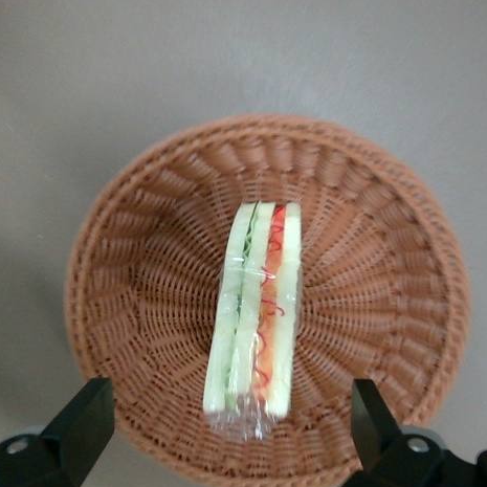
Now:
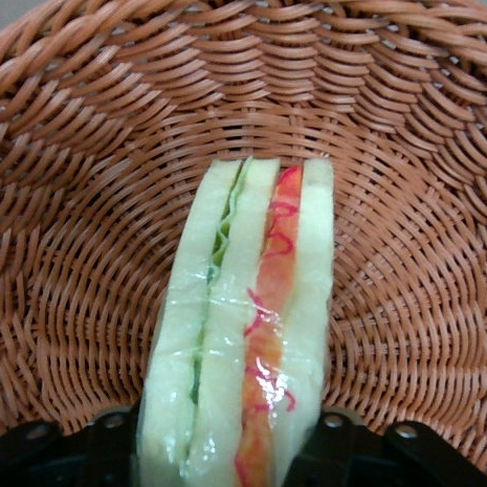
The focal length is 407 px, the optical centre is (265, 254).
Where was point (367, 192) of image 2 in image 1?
[321, 218]
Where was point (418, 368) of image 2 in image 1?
[352, 314]
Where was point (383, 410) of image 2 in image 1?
[334, 338]
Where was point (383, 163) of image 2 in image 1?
[331, 202]
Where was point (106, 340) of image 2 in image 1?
[179, 300]
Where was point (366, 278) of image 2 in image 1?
[321, 263]
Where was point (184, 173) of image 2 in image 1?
[224, 208]
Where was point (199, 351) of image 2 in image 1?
[240, 292]
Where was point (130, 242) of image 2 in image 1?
[193, 245]
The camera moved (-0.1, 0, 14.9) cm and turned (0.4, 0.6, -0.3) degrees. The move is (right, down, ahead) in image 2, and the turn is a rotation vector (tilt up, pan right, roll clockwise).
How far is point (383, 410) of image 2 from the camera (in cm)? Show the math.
Same point in image 1: (334, 338)
Lens distortion: small
With the camera's turn undone = (334, 338) rotated by (-0.4, -0.6, 0.3) degrees = (329, 341)
Disparity in y = 341 - 410 = -69 px
Pixels from centre = 341 - 254 = 87 px
Depth = (focal length * move down - pixels from centre * move ahead) / disparity = (407 * 0 - 87 * 14.9) / (-69) = (0 - 1296.3) / (-69) = -1296.3 / (-69) = 18.8 cm
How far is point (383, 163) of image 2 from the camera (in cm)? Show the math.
Same point in image 1: (331, 202)
Lens distortion: small
With the camera's turn undone = (331, 202) rotated by (-0.4, -0.6, 0.3) degrees = (327, 205)
Disparity in x = 327 - 383 = -56 px
Pixels from centre = 327 - 265 = 62 px
Depth = (focal length * move right - pixels from centre * move ahead) / disparity = (407 * (-0.1) - 62 * 14.9) / (-56) = (-40.7 - 923.8) / (-56) = -964.5 / (-56) = 17.2 cm
